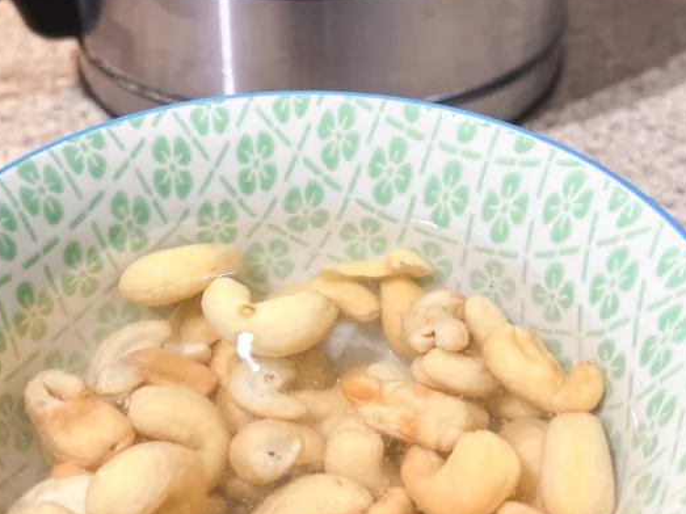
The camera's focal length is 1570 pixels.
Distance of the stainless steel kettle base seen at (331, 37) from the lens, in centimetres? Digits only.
41.3
